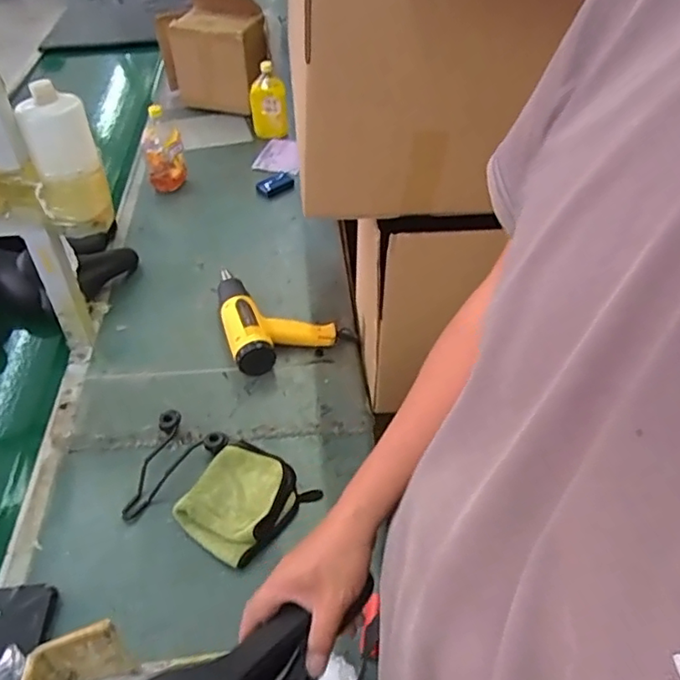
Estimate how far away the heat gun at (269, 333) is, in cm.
112.2
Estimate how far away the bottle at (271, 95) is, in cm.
163.3
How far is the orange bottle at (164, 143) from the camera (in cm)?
144.8
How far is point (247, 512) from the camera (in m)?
0.830
